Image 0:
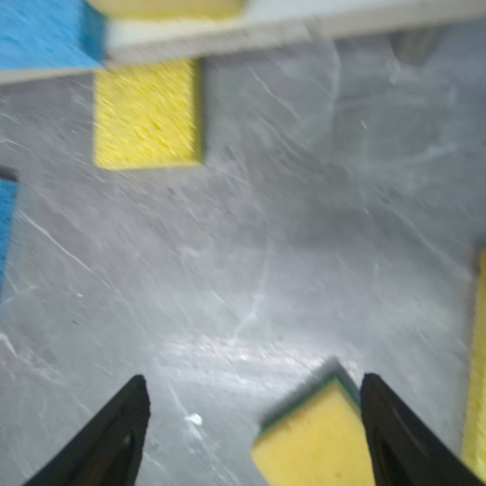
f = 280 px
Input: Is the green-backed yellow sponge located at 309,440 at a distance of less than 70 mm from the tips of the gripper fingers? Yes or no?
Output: no
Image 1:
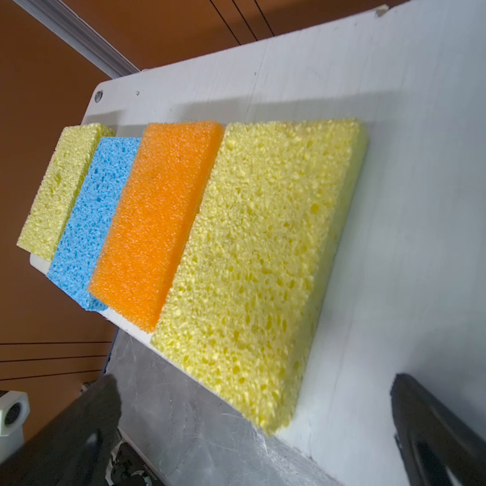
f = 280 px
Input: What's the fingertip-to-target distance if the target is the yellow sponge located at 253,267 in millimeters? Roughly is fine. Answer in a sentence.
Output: The gap between the jaw tips and the yellow sponge located at 253,267 is about 47 mm.
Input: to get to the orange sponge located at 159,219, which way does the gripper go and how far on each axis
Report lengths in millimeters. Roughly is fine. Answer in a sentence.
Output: Relative to the jaws and in their own frame, the orange sponge located at 159,219 is 54 mm left, 17 mm up and 88 mm forward.
